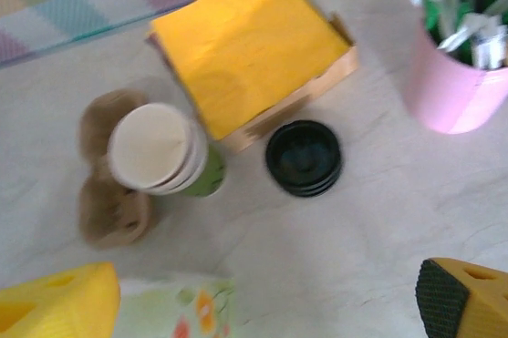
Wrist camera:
Input: The direction from the lids to the straw cup in the image: down or up?
a. up b. down
Output: a
Input: Seen in the photo, is the straw cup positioned left or right of the lids?
a. left b. right
Output: b
Input: Is the 200 mm finger gap too small to fit the lids?
a. No b. Yes
Output: a
